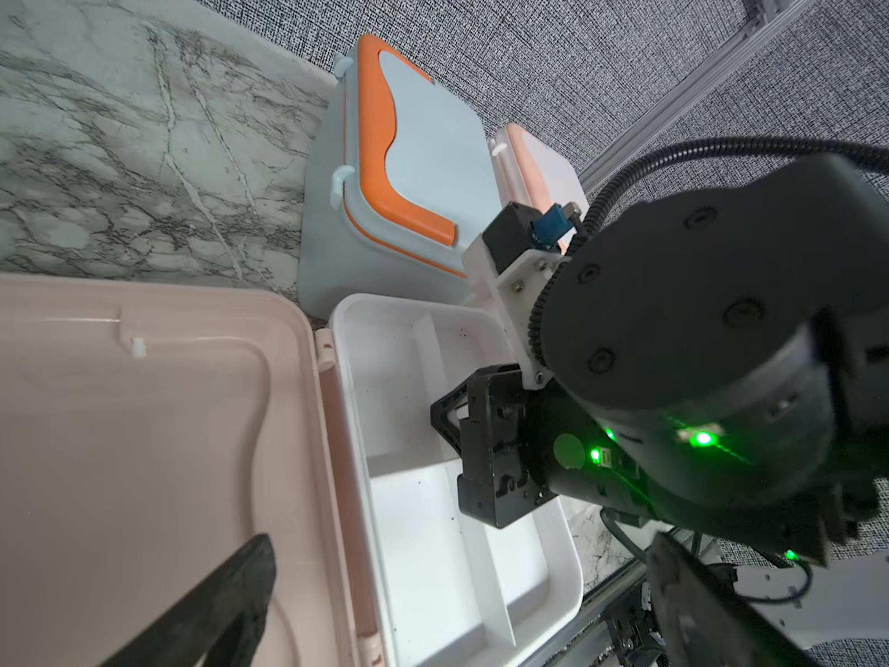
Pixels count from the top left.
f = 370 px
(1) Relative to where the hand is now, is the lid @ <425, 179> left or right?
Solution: left
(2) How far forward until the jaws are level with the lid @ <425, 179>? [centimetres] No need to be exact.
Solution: Something like 25 centimetres.
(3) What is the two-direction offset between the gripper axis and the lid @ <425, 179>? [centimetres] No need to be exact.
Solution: Move the gripper 2 centimetres left and 6 centimetres up.
